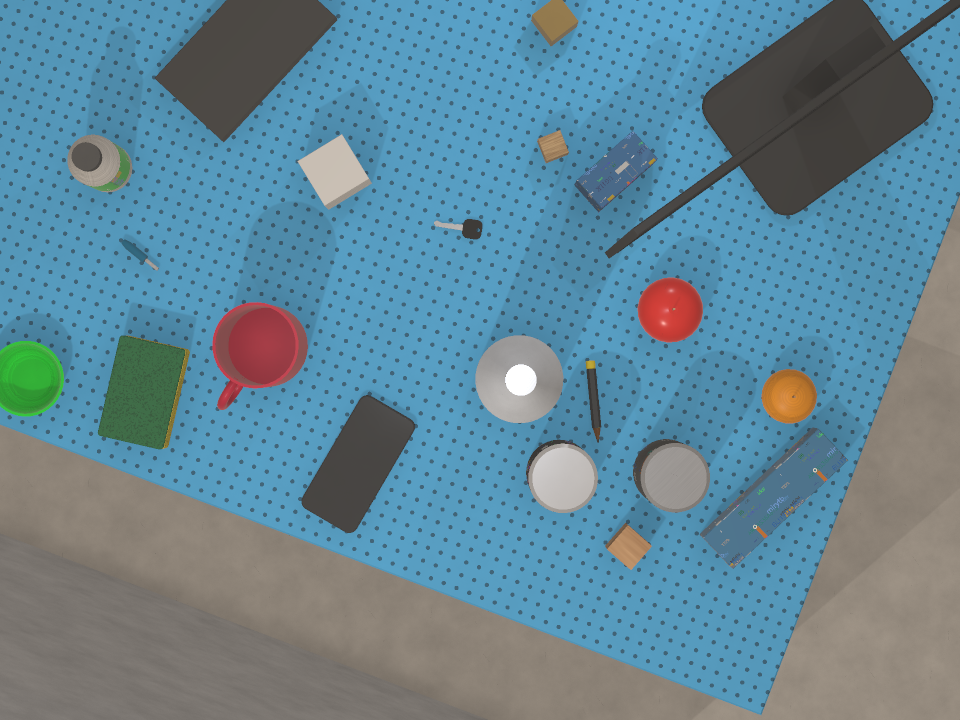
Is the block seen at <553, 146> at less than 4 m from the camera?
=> Yes.
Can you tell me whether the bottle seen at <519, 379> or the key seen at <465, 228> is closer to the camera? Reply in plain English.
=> Between the bottle seen at <519, 379> and the key seen at <465, 228>, the one more in the foreground is the bottle.
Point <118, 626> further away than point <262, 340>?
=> Yes.
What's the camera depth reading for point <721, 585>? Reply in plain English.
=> The image puts point <721, 585> at a depth of 2.16 m.
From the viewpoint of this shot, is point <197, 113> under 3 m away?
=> Yes.
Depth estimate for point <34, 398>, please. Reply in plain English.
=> Point <34, 398> lies at roughly 2.15 m from the camera.
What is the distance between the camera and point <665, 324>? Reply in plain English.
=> The estimated depth of point <665, 324> from the camera is 2.10 m.
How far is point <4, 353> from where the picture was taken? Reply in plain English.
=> The z-distance from the camera to point <4, 353> is 2.13 m.
